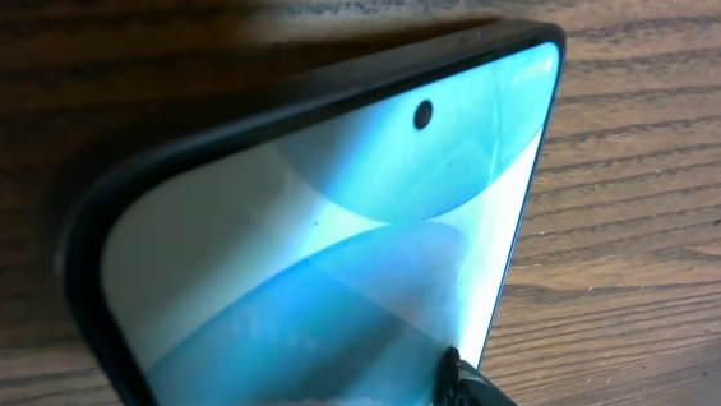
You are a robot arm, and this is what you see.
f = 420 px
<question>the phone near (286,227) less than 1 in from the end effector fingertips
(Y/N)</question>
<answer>N</answer>
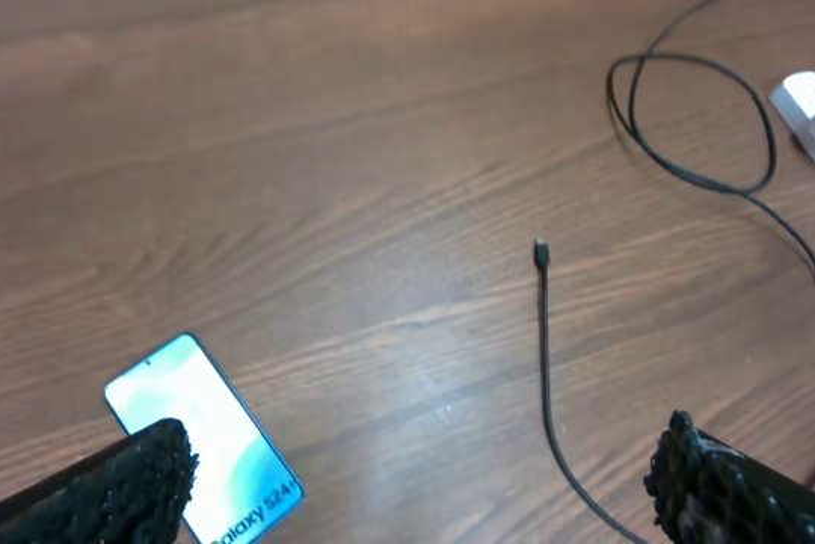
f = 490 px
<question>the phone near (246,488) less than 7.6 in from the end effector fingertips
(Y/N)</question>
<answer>N</answer>
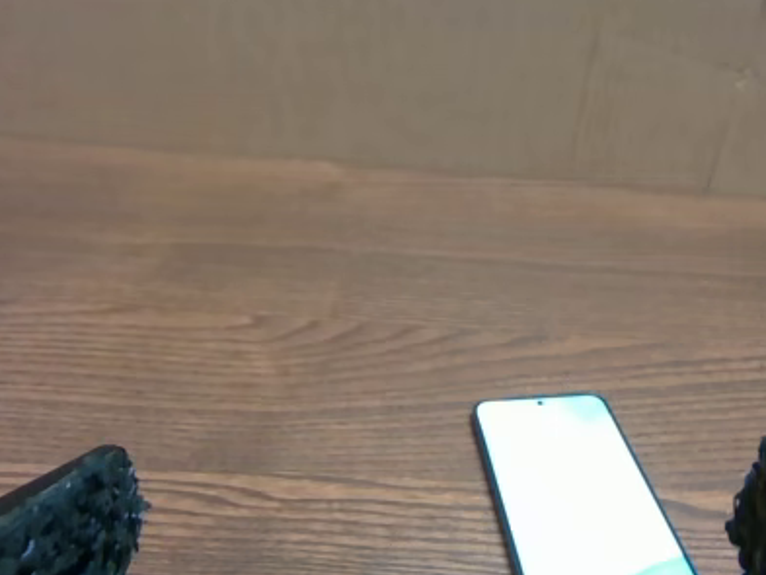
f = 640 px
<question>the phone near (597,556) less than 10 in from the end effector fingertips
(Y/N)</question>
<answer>Y</answer>
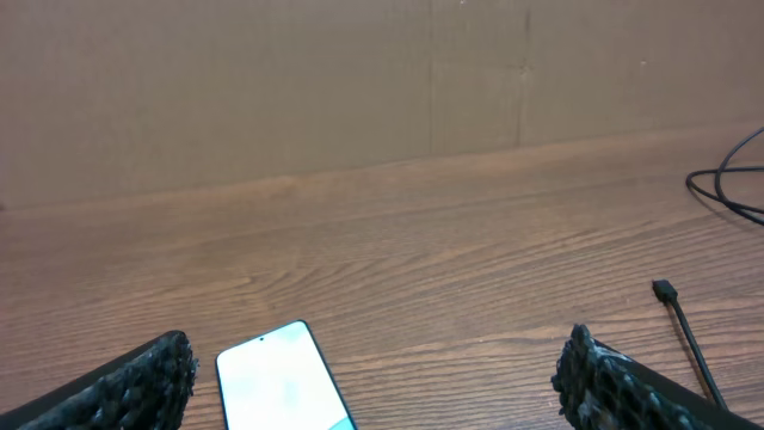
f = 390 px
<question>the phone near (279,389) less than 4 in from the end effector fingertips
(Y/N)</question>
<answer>N</answer>
